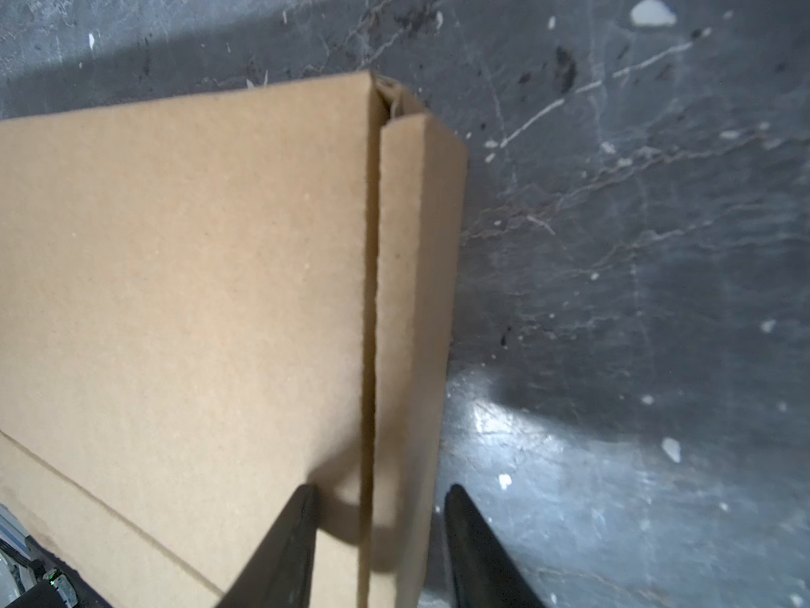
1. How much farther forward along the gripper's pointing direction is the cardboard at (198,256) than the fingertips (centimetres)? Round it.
The cardboard at (198,256) is 3 cm ahead.
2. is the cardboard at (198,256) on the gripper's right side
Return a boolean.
False
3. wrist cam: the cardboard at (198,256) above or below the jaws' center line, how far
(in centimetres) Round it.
You need 6 cm up.
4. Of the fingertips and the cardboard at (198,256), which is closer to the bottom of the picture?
The fingertips are nearer the bottom of the picture than the cardboard at (198,256).
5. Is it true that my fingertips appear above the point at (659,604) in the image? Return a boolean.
True.
